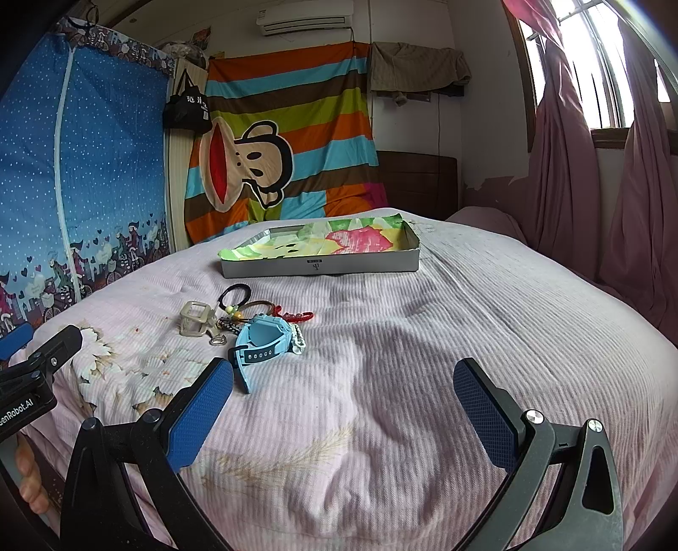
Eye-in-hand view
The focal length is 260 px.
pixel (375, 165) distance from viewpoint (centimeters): 167
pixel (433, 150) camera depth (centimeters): 168
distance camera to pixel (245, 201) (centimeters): 146
